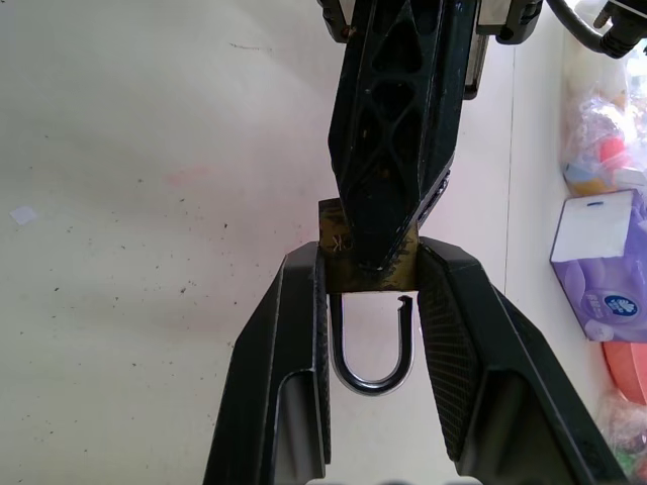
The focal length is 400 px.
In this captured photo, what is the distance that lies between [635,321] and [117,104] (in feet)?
1.343

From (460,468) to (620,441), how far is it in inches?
16.28

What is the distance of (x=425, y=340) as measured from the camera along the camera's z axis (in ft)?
0.280

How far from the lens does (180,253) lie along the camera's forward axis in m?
0.137

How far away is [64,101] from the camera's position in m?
0.118

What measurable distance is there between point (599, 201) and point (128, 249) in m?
0.394

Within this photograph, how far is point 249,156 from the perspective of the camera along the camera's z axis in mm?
159

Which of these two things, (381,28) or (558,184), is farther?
(558,184)

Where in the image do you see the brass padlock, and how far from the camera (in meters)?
(333,243), 0.094 meters

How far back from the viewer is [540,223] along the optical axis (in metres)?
0.341

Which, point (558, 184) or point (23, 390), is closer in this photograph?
point (23, 390)

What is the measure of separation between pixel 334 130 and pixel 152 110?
75 mm

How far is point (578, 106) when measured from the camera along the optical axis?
38.6 cm

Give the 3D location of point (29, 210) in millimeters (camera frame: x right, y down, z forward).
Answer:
(-80, -8, 109)

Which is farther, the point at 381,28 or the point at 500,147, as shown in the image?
the point at 500,147

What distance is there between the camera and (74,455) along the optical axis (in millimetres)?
109

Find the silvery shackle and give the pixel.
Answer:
[371,344]

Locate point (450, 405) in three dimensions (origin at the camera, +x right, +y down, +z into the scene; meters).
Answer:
(0.024, 0.029, 0.071)

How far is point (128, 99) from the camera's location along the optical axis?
0.130 m
